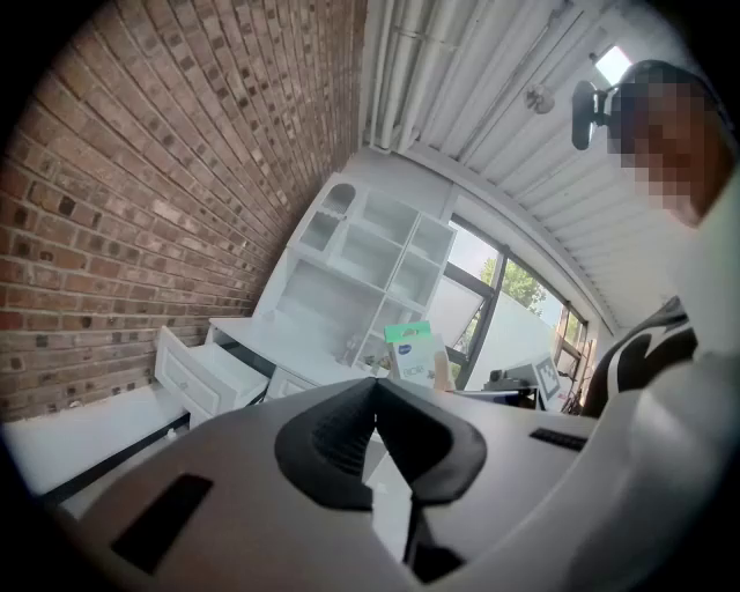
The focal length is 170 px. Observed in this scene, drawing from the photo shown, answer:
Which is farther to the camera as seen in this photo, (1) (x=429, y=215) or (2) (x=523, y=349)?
(2) (x=523, y=349)

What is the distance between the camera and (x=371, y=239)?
1182 millimetres

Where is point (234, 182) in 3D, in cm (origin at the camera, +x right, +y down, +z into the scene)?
(-58.3, -48.2, 54.4)

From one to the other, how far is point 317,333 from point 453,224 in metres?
1.888

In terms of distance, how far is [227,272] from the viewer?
762mm

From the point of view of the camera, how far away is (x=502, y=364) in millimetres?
1714

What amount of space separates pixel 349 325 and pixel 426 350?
1126 millimetres

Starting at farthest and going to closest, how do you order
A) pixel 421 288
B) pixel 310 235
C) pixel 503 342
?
pixel 503 342
pixel 421 288
pixel 310 235

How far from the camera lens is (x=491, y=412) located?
2.11 inches

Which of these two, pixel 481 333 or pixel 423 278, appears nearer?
pixel 423 278

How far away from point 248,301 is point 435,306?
66.69 inches

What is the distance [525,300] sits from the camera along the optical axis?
1879 mm

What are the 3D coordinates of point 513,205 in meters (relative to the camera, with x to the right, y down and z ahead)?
(1.601, -1.027, 1.517)

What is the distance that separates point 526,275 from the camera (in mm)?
1916

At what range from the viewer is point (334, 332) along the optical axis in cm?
127.3

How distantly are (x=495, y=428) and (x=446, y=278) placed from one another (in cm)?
194.6

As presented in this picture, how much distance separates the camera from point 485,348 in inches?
67.37

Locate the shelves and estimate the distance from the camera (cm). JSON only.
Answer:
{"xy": [371, 249], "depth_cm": 131.9}
